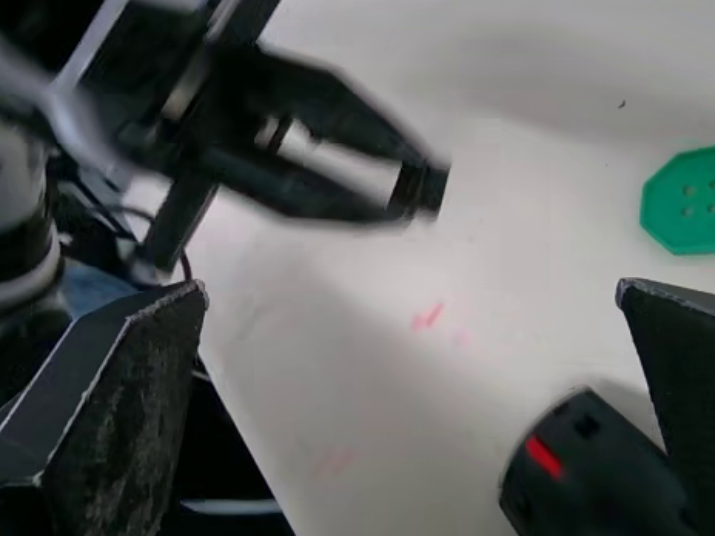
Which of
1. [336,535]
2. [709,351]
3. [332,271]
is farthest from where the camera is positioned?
[332,271]

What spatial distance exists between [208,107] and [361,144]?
5.0cm

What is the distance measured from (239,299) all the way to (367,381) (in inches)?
5.80

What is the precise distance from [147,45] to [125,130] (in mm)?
24

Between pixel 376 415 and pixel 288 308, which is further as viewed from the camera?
pixel 288 308

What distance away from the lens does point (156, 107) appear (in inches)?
6.36

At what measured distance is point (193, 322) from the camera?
0.099 meters

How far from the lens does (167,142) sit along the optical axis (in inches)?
6.72

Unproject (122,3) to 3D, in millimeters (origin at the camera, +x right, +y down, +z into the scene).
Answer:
(-64, -72, 162)

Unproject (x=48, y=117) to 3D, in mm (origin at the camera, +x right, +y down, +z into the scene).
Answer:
(-93, -45, 179)

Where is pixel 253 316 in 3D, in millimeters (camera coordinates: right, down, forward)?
(-71, 33, 410)

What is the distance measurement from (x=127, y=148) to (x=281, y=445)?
0.219 meters

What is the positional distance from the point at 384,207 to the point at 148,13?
0.276 feet

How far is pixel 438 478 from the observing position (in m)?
0.265

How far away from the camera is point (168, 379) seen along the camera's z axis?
84 mm

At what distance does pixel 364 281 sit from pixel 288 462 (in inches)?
4.31

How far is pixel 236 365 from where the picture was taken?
1.307 ft

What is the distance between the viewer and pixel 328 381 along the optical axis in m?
0.337

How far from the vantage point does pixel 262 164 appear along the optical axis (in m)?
0.170

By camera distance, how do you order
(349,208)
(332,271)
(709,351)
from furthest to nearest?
(332,271) > (349,208) > (709,351)

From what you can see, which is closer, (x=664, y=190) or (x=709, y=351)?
(x=709, y=351)

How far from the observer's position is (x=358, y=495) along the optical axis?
0.291 m

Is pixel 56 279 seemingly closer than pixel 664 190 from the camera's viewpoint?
No
